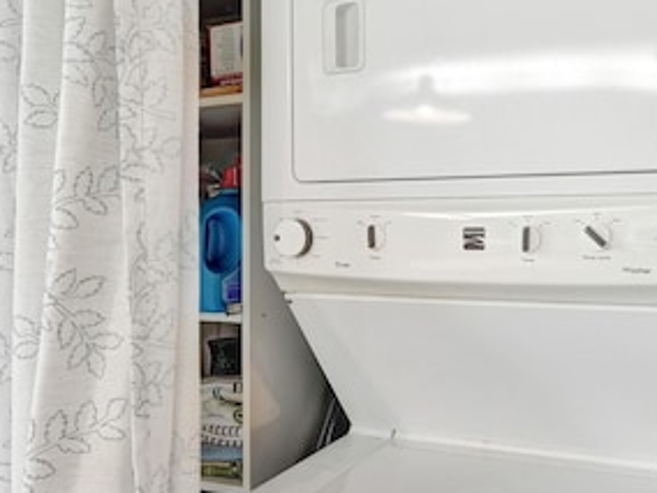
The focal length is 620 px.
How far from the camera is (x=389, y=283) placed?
1300mm

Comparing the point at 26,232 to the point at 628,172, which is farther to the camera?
the point at 26,232

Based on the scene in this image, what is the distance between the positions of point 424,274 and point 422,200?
0.48ft

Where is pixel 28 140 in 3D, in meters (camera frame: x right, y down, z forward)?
(-0.57, -0.21, 1.33)

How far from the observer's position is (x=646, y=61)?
985 millimetres

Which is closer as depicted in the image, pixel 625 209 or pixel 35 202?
pixel 625 209

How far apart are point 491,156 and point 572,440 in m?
0.69

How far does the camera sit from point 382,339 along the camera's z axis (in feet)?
4.64

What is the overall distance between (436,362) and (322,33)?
762 millimetres

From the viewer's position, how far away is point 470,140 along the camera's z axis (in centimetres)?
116

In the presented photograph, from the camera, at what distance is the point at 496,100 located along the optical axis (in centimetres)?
113

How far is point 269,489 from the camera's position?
1.36 meters

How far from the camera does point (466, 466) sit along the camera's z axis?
138cm

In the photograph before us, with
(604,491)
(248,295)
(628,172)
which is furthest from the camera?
(248,295)

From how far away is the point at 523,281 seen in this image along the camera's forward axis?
1.13 meters

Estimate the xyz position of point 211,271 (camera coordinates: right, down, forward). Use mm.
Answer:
(-282, 62, 1658)

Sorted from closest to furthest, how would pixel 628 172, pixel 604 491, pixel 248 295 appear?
1. pixel 628 172
2. pixel 604 491
3. pixel 248 295

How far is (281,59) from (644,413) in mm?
1087

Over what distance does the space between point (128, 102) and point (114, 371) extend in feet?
1.66

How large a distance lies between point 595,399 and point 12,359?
1.21 meters

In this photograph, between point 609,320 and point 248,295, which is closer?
point 609,320

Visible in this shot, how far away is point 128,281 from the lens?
126cm

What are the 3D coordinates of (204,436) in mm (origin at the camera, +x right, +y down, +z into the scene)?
(-304, 490, 1703)
